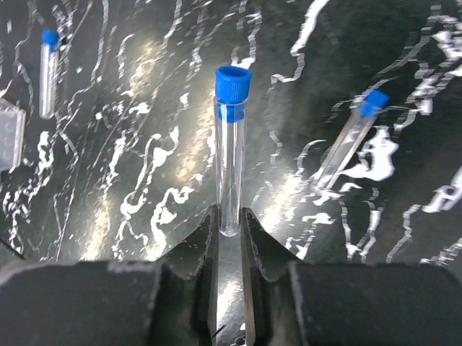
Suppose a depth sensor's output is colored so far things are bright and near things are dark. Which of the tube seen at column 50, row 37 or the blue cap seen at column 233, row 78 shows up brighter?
the tube

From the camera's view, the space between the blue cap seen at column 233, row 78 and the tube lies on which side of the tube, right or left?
right

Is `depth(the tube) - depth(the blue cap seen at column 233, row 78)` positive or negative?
positive

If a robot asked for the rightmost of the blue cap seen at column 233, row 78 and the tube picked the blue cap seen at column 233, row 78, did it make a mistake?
no

